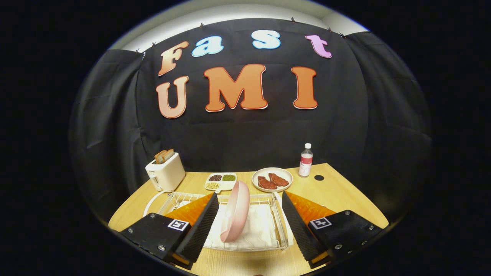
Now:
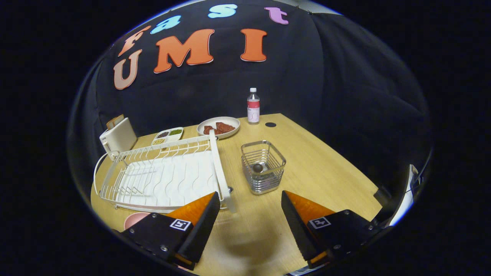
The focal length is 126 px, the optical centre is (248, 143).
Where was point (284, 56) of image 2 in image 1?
[332, 103]
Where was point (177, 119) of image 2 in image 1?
[229, 162]
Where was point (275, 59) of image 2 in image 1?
[324, 104]
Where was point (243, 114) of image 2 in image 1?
[293, 165]
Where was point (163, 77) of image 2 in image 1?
[215, 117]
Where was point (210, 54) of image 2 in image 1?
[264, 99]
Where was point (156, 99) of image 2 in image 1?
[208, 138]
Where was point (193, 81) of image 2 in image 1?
[248, 127]
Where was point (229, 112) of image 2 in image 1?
[280, 161]
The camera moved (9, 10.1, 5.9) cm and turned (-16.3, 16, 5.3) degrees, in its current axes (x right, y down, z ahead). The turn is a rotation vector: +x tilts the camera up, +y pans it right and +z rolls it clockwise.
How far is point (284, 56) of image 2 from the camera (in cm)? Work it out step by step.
Same point in image 1: (332, 103)
Lens distortion: too large to triangulate
Estimated depth ≈ 54.9 cm
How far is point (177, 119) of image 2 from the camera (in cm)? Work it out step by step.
Same point in image 1: (229, 162)
Lens distortion: too large to triangulate
Estimated depth ≈ 63.3 cm
